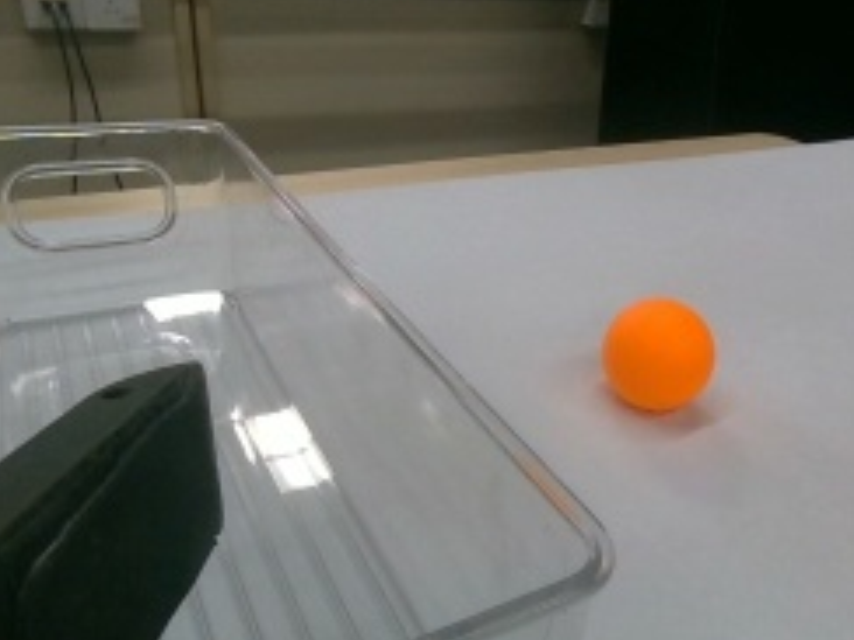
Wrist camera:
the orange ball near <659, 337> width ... 1.5in
